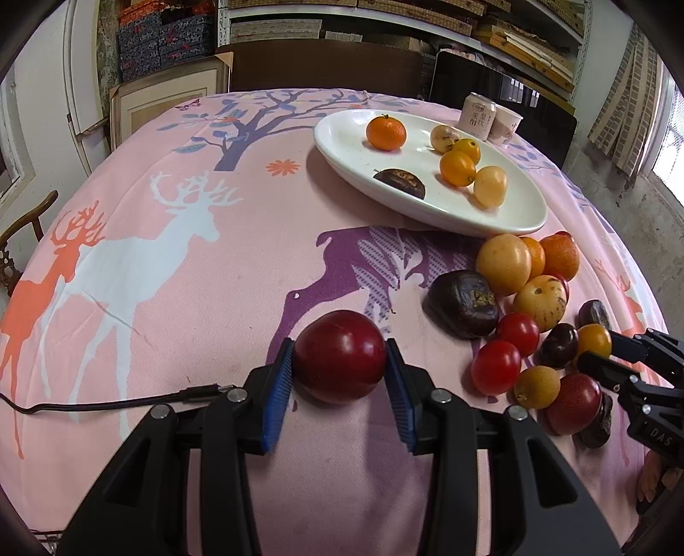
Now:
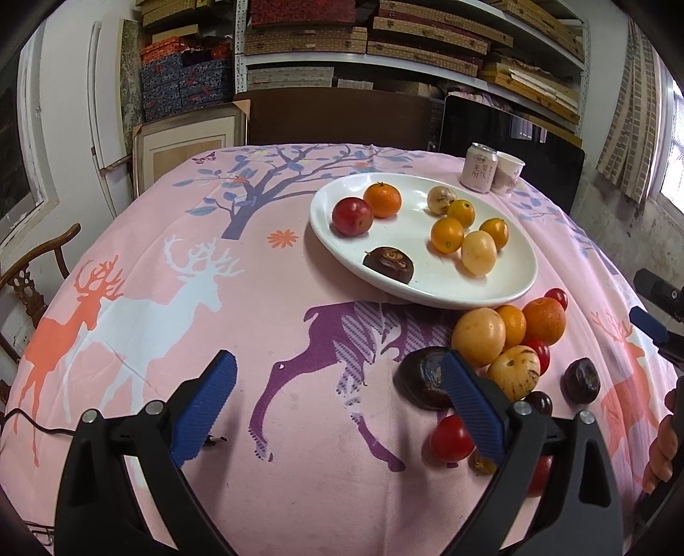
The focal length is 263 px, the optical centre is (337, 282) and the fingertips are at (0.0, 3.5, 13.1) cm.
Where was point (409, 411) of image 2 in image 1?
[443, 340]
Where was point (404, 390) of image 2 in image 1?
[437, 317]
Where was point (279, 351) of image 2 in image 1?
[291, 280]
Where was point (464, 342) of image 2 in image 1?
[492, 267]
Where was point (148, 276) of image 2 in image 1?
[133, 214]
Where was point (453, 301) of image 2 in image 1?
[477, 224]
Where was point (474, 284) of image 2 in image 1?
[487, 216]
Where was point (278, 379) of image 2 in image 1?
[293, 310]
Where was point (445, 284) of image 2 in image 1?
[462, 211]
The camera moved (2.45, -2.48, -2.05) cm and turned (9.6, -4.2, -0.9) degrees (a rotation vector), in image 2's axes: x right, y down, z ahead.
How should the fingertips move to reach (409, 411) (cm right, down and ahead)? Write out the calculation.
In image 1: (443, 340)
Lens distortion: large, but it has little effect on this depth
With the camera's turn undone = (443, 340) rotated by (-9.6, 4.2, 0.9) degrees = (471, 393)
Shift in x = 471 - 409 = 62 px
Pixels from centre = 471 - 337 = 134 px
Depth = (focal length × move right - pixels from centre × move ahead) / shift = (263 × 2.45 - 134 × (-2.05)) / 62 = (644.35 - (-274.7)) / 62 = 919.05 / 62 = 14.8 cm
Right of the camera ≈ 4.6 cm
Down from the camera ≈ 8.2 cm
From the fingertips = (right, down, depth) - fingertips = (4.6, 8.2, 14.8) - (0.0, 3.5, 13.1) = (4.6, 4.7, 1.7) cm
If I closed now, would that point be between the fingertips? no
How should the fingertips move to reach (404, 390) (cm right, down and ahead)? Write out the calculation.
In image 1: (437, 317)
Lens distortion: small
With the camera's turn undone = (437, 317) rotated by (-9.6, 4.2, 0.9) degrees = (463, 367)
Shift in x = 463 - 404 = 59 px
Pixels from centre = 463 - 337 = 126 px
Depth = (focal length × move right - pixels from centre × move ahead) / shift = (263 × 2.45 - 126 × (-2.05)) / 59 = (644.35 - (-258.3)) / 59 = 902.65 / 59 = 15.3 cm
Right of the camera ≈ 4.2 cm
Down from the camera ≈ 6.9 cm
From the fingertips = (right, down, depth) - fingertips = (4.2, 6.9, 15.3) - (0.0, 3.5, 13.1) = (4.2, 3.4, 2.2) cm
If I closed now, would that point be between the fingertips? no
